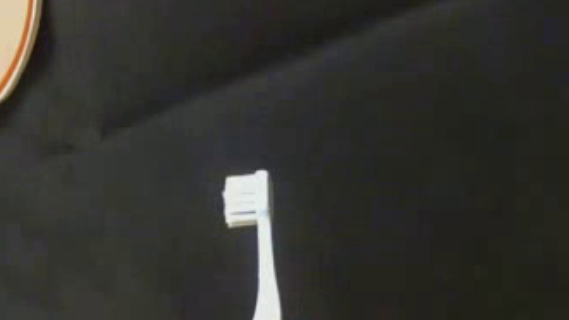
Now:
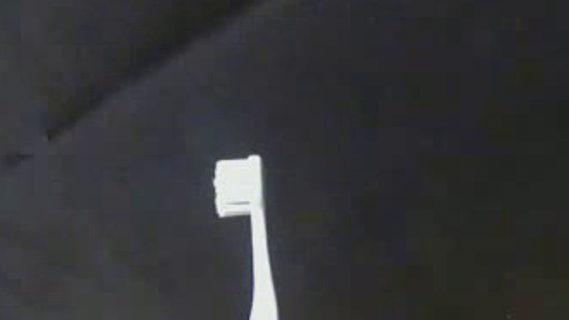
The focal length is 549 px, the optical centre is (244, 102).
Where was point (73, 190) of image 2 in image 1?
[107, 188]
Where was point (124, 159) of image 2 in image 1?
[170, 166]
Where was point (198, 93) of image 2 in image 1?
[262, 115]
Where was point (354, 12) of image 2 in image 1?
[425, 61]
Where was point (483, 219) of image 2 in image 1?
[500, 273]
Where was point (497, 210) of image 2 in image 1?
[514, 266]
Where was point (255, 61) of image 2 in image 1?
[324, 91]
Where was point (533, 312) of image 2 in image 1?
out of view
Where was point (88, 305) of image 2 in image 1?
[83, 308]
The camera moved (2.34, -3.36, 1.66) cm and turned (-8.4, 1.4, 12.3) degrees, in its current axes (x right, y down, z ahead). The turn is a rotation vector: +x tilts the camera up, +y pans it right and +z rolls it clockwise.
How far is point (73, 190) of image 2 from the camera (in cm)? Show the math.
In image 1: (107, 188)
Lens distortion: too large to triangulate
Estimated depth: about 35.4 cm
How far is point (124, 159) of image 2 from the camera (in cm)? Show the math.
In image 1: (170, 166)
Lens distortion: too large to triangulate
Estimated depth: about 32.8 cm
